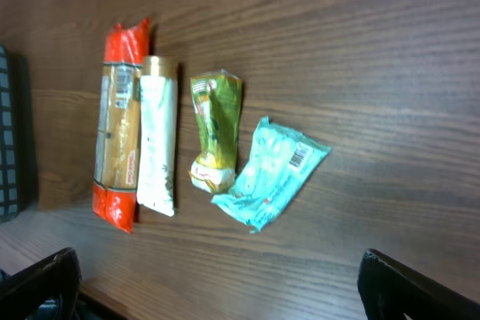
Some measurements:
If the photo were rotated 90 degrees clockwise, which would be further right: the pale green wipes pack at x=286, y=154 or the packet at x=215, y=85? The packet.
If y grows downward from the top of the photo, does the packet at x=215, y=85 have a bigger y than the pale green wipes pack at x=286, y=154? No.
